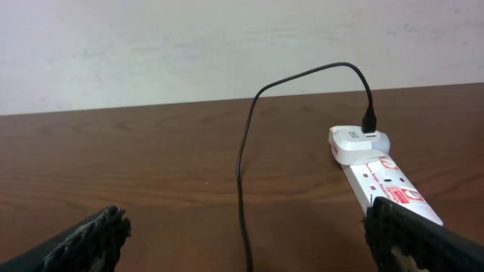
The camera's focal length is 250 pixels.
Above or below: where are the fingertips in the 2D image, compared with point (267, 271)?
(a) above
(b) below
a
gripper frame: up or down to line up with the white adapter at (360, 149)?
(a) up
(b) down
b
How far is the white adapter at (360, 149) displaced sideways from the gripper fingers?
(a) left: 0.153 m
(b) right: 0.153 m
b
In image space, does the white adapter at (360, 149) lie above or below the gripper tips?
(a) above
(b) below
a
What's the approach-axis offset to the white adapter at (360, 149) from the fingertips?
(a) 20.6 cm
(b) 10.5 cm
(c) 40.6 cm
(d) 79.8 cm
a
